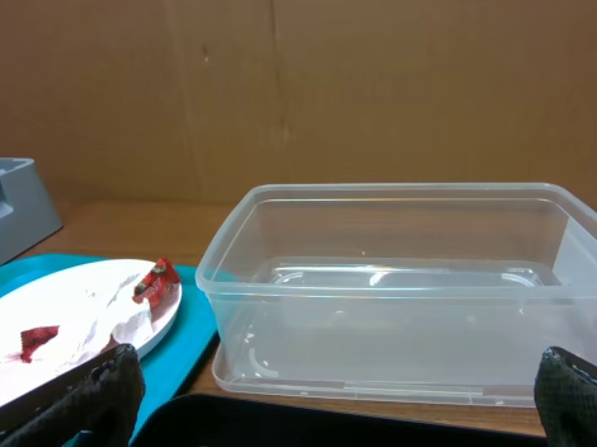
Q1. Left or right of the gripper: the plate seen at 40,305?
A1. left

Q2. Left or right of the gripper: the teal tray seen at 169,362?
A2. left

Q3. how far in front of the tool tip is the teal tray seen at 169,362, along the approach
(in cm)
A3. 19.5 cm

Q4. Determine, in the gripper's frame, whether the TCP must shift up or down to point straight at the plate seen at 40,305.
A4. down

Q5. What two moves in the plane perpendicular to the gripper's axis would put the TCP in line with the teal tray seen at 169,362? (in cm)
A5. 14.5 cm to the left / 18.9 cm down

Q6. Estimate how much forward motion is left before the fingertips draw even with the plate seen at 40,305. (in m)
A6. 0.264 m

